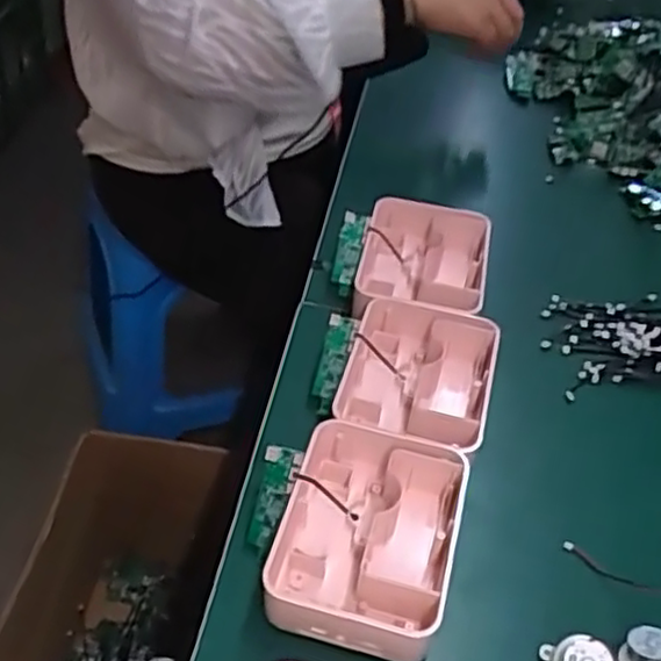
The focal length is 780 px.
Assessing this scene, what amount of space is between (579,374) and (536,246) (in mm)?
215

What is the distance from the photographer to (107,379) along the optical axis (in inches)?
48.78

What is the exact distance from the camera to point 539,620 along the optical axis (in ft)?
1.453

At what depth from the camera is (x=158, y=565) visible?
3.804 ft

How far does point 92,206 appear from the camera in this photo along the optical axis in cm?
113.9

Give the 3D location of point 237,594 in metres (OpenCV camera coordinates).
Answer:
(-0.054, 0.153, 0.447)

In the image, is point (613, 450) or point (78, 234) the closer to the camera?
point (613, 450)

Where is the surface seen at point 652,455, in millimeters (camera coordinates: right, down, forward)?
(234, 91, 562)

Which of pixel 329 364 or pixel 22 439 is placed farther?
pixel 22 439

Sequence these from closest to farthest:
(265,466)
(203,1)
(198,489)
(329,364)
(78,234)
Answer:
(265,466), (329,364), (203,1), (198,489), (78,234)

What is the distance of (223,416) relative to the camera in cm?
125.3

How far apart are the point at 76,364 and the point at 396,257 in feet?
4.041

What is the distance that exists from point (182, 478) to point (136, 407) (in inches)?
5.76

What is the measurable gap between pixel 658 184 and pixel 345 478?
18.76 inches

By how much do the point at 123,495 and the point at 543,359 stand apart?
0.786m

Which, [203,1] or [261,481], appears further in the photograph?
[203,1]

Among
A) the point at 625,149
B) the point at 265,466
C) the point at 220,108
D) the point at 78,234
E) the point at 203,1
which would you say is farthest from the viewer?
the point at 78,234

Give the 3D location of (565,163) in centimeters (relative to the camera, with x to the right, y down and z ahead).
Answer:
(24.1, -17.2, 80.8)

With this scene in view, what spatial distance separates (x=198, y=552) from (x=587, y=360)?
0.759 meters

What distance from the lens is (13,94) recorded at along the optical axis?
68.54 inches

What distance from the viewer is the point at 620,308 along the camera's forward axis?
0.634 meters

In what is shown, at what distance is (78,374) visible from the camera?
1.714m

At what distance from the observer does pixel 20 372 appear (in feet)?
5.635
